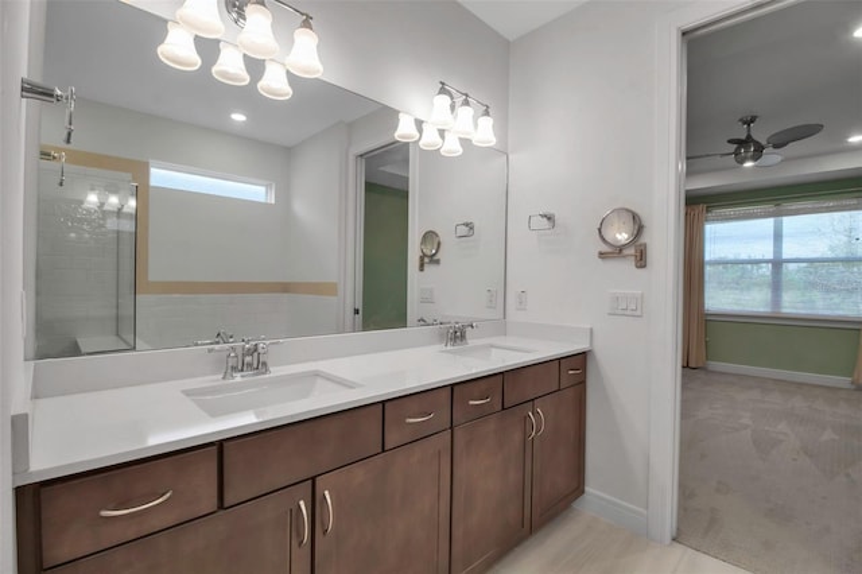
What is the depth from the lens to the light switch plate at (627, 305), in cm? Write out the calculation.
Edge pixels: (608, 304), (643, 304)
Real span across the line of sight ≈ 17.1 cm
Apparent span = 643 - 608 = 35 px
Focal length ≈ 400 px
Distance = focal length × real span / apparent span = 400 × 17.1 / 35 = 195.4 cm
